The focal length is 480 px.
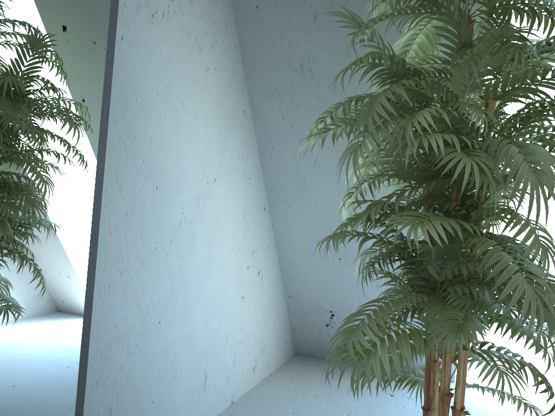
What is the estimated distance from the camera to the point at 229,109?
2.29 m

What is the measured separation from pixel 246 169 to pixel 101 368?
1.28 m

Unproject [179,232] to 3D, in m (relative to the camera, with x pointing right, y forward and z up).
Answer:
(-0.40, 1.94, -0.10)

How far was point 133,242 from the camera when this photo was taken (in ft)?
5.47

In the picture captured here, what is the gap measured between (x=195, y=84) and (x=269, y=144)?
2.35ft

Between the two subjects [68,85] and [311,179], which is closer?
[68,85]

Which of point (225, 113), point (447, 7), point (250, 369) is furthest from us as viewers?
point (250, 369)

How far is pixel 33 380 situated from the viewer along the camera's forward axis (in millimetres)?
1320

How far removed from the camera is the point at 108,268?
1551 mm

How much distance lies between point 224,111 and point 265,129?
0.37 metres

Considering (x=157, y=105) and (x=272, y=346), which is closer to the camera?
(x=157, y=105)

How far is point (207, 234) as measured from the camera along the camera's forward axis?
217 cm

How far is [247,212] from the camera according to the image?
257cm

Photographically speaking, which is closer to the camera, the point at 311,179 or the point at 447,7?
the point at 447,7

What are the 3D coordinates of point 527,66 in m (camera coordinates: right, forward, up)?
(0.72, 1.38, 0.41)

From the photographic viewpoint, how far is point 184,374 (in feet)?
6.74

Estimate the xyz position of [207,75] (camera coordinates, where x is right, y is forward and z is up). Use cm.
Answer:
(-30, 207, 57)

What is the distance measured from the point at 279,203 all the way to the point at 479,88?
1.53m

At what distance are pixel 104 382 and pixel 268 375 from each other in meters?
1.64

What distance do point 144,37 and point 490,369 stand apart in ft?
5.70

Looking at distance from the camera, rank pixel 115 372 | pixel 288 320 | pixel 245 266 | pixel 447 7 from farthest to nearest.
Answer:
pixel 288 320 → pixel 245 266 → pixel 115 372 → pixel 447 7

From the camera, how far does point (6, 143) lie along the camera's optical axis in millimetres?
1189

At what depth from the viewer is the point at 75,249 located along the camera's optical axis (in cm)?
143
